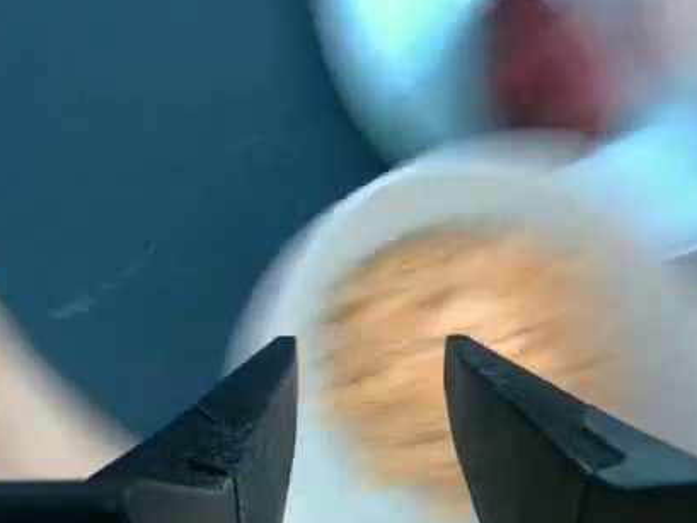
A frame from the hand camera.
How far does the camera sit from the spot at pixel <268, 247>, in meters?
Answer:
0.235 meters
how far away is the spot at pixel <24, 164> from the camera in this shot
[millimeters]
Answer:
229 millimeters
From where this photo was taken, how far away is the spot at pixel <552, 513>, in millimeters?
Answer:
67 millimeters
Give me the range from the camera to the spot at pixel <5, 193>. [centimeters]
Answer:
22.8 centimeters
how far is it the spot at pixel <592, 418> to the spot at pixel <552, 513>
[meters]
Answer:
0.013 meters
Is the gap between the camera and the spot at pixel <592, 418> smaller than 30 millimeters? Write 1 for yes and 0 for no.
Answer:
0
